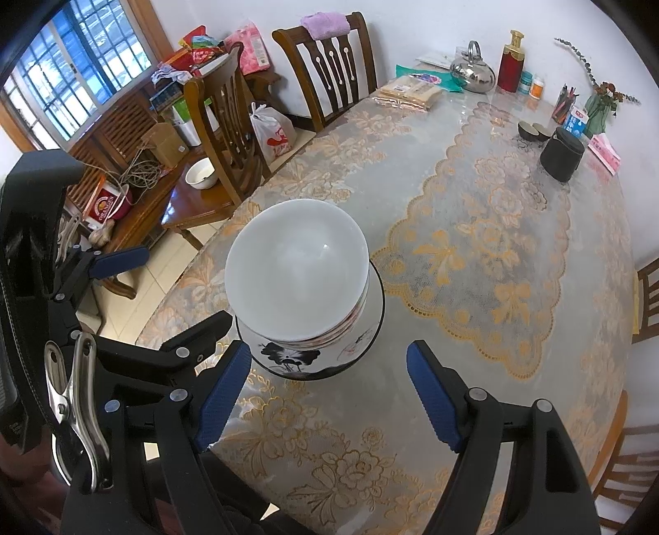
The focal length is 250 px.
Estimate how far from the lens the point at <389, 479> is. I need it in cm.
22.9
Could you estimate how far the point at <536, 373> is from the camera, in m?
0.244
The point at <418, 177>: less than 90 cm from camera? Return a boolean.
true
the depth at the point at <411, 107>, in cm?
49.0
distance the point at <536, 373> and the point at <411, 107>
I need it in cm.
60.2
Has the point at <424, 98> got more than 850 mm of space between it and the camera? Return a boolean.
false
